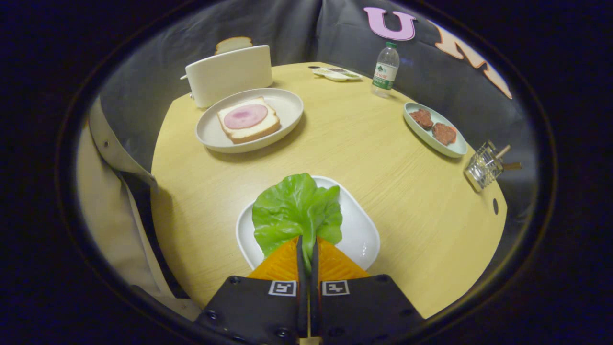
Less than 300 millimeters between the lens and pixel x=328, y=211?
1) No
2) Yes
2
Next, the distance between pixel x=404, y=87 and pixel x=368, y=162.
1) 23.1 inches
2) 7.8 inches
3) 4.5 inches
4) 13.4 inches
1
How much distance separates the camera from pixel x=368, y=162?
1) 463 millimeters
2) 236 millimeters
2
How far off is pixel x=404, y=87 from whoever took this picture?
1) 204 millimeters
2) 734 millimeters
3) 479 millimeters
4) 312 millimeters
3
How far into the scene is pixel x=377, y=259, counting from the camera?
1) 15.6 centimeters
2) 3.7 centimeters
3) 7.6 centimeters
1
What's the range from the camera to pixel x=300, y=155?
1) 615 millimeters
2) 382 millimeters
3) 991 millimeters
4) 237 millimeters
4
